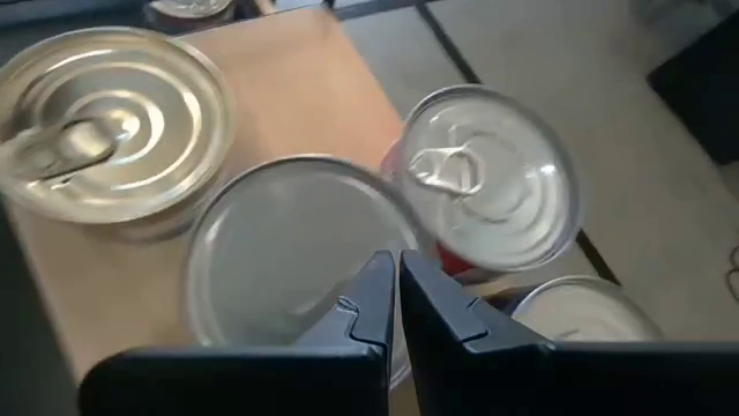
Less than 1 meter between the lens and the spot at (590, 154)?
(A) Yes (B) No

B

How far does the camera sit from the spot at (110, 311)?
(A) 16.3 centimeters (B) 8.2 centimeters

A

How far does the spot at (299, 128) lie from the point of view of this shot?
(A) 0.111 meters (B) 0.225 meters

B

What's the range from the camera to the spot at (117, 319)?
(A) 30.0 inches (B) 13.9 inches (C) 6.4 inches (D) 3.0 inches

C

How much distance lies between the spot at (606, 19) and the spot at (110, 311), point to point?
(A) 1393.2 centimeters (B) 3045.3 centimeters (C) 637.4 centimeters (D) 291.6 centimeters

D

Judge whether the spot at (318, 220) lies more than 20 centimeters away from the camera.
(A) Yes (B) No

B

